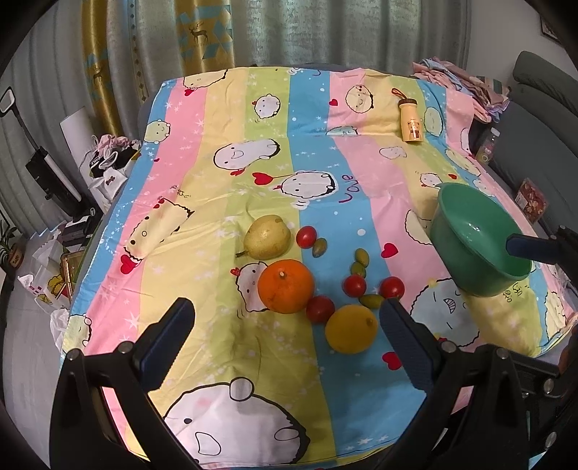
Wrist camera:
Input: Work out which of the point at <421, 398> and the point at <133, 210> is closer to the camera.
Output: the point at <421, 398>
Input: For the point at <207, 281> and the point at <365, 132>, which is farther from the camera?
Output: the point at <365, 132>
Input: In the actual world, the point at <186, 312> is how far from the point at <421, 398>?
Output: 228mm
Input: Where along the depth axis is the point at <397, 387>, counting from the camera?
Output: 162mm
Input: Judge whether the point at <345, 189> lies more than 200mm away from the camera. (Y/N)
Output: Y
